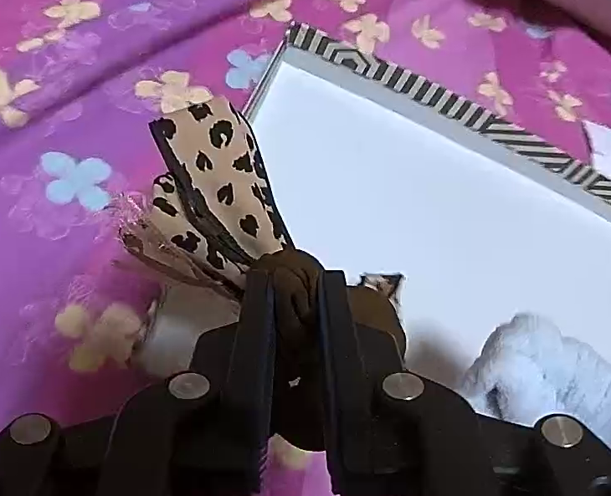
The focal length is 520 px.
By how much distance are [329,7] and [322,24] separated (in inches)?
1.08

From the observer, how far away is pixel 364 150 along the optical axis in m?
0.32

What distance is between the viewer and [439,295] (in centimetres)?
28.9

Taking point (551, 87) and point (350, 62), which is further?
point (551, 87)

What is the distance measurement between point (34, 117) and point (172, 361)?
6.28 inches

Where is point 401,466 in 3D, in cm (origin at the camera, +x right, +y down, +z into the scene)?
(1.4, 3.3, 7.1)

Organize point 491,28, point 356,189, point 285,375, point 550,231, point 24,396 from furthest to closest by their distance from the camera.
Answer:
point 491,28, point 550,231, point 356,189, point 24,396, point 285,375

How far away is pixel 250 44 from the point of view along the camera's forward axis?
33.0 cm

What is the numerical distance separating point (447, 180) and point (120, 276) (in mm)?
212

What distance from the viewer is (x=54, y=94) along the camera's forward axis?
9.88 inches

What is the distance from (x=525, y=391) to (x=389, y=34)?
29.7 centimetres

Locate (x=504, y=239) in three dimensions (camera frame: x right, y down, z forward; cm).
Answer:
(13.0, -0.2, 32.2)

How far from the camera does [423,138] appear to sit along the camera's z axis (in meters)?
0.34

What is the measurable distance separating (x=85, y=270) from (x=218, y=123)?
0.12 meters

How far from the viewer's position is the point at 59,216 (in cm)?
23.9

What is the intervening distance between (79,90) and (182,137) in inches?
6.10

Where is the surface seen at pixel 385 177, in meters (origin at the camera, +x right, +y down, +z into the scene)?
(0.049, -0.043, 0.313)

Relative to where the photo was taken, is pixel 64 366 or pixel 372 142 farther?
pixel 372 142

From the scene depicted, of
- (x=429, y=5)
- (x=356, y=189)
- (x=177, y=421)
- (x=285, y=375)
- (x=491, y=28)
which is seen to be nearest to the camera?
(x=177, y=421)

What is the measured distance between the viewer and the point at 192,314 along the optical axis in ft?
0.65

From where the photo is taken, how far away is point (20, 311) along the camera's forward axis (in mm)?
212

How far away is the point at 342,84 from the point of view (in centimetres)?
33.0
